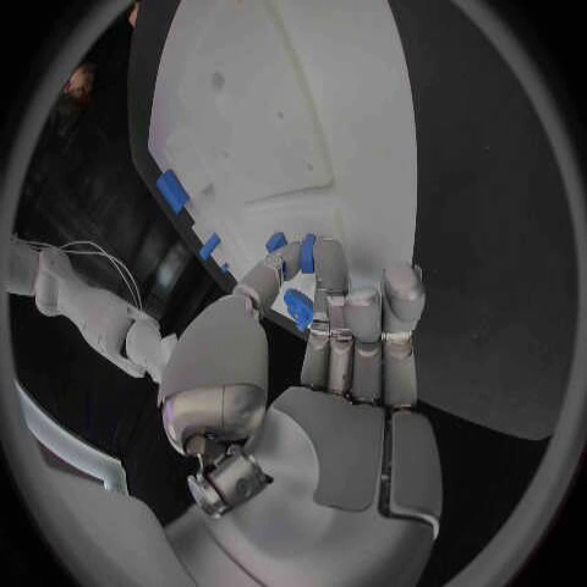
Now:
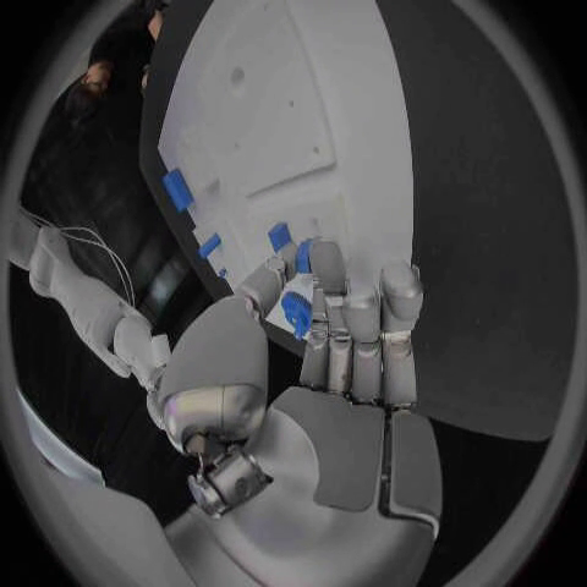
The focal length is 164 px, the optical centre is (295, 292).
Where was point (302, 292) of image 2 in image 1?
[303, 290]
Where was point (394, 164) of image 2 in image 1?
[396, 186]
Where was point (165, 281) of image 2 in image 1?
[171, 266]
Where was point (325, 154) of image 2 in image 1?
[320, 173]
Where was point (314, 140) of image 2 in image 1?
[308, 156]
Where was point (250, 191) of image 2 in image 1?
[244, 199]
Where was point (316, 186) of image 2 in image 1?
[311, 200]
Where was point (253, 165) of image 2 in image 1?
[245, 175]
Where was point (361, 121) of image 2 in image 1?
[360, 136]
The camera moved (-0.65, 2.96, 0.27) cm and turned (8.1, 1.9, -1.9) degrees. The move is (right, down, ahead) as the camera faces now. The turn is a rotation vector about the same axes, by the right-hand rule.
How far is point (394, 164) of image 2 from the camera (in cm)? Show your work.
Same point in image 1: (396, 186)
Lens distortion: too large to triangulate
Depth by eye: about 8.0 cm
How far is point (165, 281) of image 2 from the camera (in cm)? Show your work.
Same point in image 1: (171, 266)
Lens distortion: too large to triangulate
Depth by eye: about 85.9 cm
